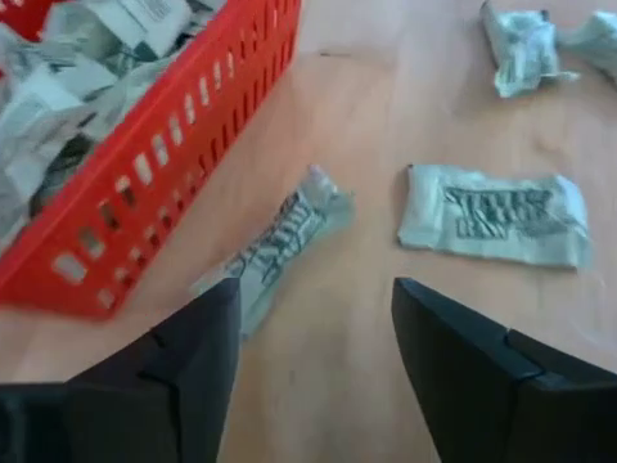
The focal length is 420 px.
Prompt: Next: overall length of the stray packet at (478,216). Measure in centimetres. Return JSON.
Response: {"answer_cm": 5.2}

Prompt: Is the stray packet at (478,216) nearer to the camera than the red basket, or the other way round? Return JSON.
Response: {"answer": "red basket"}

